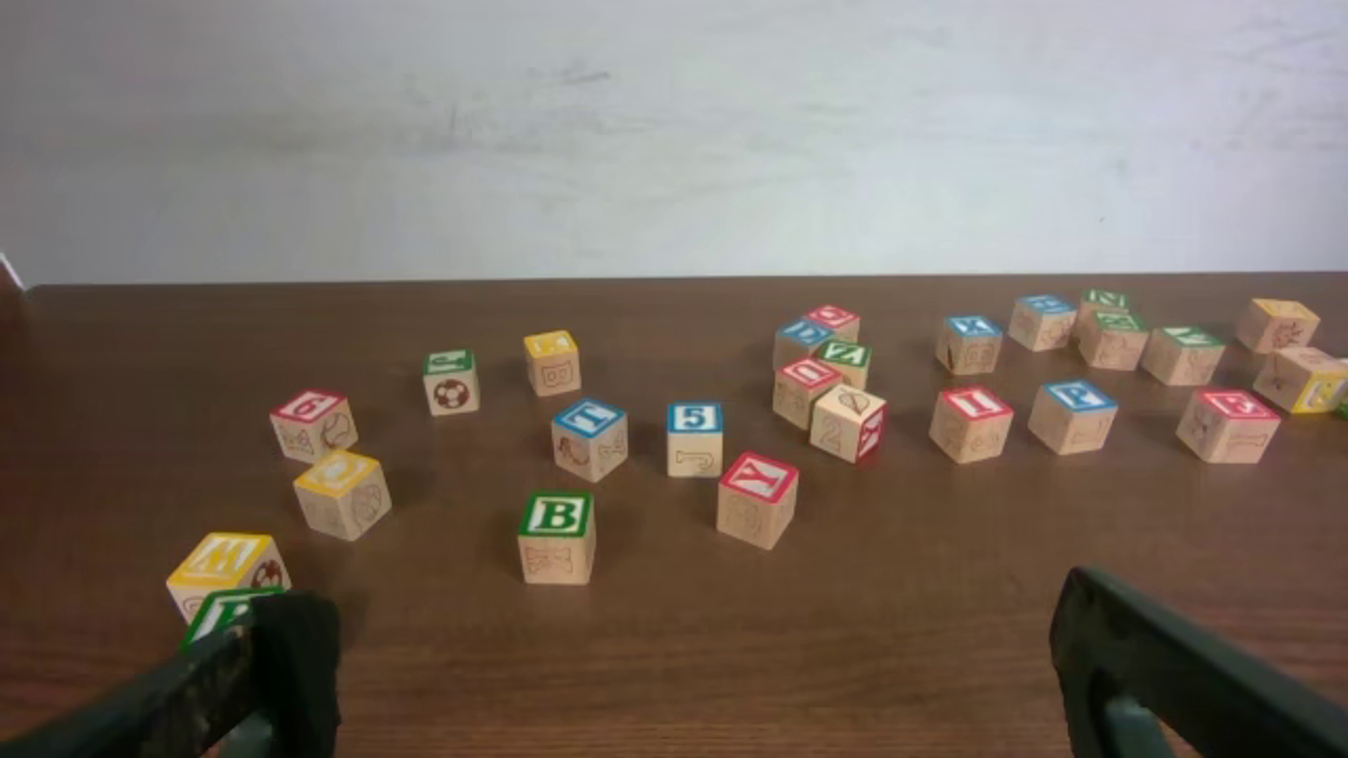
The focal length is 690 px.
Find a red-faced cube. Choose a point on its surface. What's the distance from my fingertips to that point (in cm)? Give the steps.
Where the fingertips would meet: at (667, 622), depth ≈ 9.5 cm
Red-faced cube: at (1228, 424), depth ≈ 37.4 cm
Forward = object depth − fingertip depth = 37.4 − 9.5 = 27.9 cm
Right of the fingertips ≈ 30.7 cm
Down from the fingertips ≈ -0.9 cm
Straight-line distance = √(forward² + right² + down²) = √(27.9² + 30.7² + (-0.9)²) = 41.5 cm
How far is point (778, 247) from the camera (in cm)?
60.8
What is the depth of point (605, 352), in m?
0.503
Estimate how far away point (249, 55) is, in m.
0.519
